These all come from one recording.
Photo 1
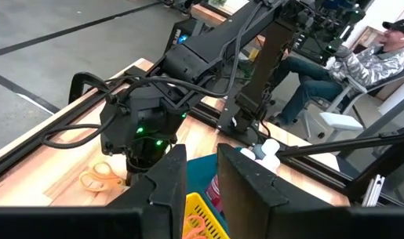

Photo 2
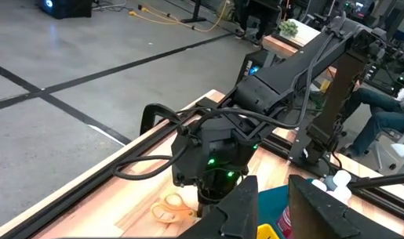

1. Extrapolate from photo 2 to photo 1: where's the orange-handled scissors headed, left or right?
left
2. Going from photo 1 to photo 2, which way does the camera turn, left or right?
left
